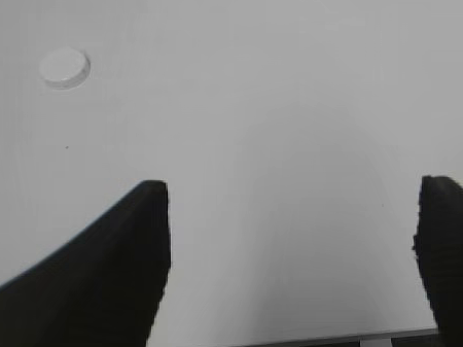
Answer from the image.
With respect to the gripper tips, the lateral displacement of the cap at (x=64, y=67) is 19.9 cm to the left.
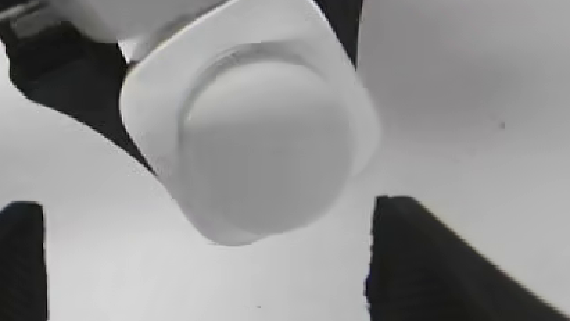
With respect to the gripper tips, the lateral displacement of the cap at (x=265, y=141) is 1.3 cm to the right.
